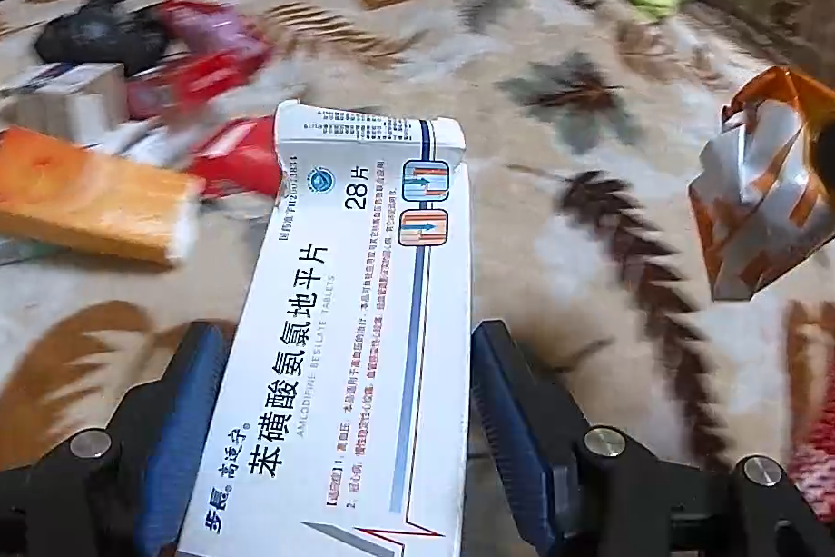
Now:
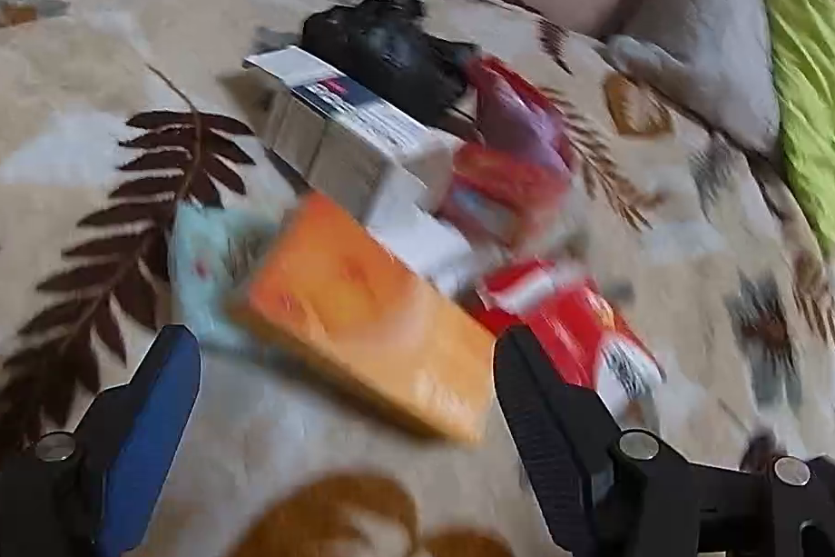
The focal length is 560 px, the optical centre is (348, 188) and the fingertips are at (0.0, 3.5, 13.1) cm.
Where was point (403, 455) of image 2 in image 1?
[141, 283]
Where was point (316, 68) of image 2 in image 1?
[43, 69]
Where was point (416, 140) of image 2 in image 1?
[91, 75]
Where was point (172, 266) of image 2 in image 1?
out of view
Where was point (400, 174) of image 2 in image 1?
[76, 99]
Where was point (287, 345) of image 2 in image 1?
[28, 233]
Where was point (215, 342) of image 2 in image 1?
out of view
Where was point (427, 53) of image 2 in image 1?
[127, 22]
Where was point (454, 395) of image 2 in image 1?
[141, 217]
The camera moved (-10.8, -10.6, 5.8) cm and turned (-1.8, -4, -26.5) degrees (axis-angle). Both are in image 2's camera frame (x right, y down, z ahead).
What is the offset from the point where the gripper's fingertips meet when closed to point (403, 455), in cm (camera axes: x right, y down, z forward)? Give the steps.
Same point in image 1: (141, 283)
Lens distortion: too large to triangulate
Depth: about 19.1 cm
Right of the camera: about 2.0 cm
Down from the camera: about 9.9 cm
From the fingertips = (right, down, depth) - fingertips = (2.0, 9.9, 19.1) - (0.0, 3.5, 13.1) = (2.0, 6.4, 6.0) cm
Would closing now pinch that exact spot? no
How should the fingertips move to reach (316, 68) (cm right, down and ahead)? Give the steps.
Same point in image 1: (43, 69)
Lens distortion: too large to triangulate
Depth: about 27.4 cm
Right of the camera = (x - centre x) * depth / focal length = (316 - 348) * 27.4 / 560 = -1.6 cm
Down from the camera = (y - centre y) * depth / focal length = (68 - 188) * 27.4 / 560 = -5.9 cm
From the fingertips = (right, down, depth) - fingertips = (-1.6, -5.9, 27.4) - (0.0, 3.5, 13.1) = (-1.6, -9.4, 14.3) cm
Would closing now pinch that exact spot? no
